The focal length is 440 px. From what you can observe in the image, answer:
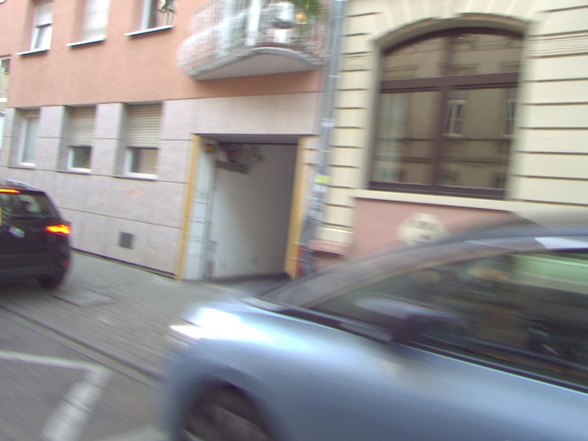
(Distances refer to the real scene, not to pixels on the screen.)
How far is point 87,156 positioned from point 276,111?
6.07 meters

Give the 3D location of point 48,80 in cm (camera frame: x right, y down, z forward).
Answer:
(-564, -313, 1074)

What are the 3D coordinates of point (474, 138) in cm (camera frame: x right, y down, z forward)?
(436, -190, 1039)

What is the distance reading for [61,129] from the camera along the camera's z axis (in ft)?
34.0

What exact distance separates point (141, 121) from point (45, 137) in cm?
317

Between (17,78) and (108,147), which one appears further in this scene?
(17,78)

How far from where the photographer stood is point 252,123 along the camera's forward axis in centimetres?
701

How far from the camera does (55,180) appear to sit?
10276 mm

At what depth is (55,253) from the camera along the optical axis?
6.10 meters

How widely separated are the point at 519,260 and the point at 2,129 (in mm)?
13611

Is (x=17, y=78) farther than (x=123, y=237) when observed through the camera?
Yes

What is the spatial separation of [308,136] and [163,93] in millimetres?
3373

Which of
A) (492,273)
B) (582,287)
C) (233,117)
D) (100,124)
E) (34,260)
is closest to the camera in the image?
(582,287)

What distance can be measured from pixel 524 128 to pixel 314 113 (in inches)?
110

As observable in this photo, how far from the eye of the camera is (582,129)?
4.49 m

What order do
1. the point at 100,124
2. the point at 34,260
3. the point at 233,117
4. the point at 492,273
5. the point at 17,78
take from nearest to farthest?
the point at 492,273 < the point at 34,260 < the point at 233,117 < the point at 100,124 < the point at 17,78

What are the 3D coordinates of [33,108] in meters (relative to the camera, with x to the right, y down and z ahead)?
(-6.31, -2.64, 11.34)

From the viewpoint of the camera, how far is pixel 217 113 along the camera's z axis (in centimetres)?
749

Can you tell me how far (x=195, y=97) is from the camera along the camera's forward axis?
25.6ft

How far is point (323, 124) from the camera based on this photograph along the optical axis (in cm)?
626

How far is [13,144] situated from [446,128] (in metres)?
10.9

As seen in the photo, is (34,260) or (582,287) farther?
(34,260)

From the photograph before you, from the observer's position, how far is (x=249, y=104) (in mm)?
7101
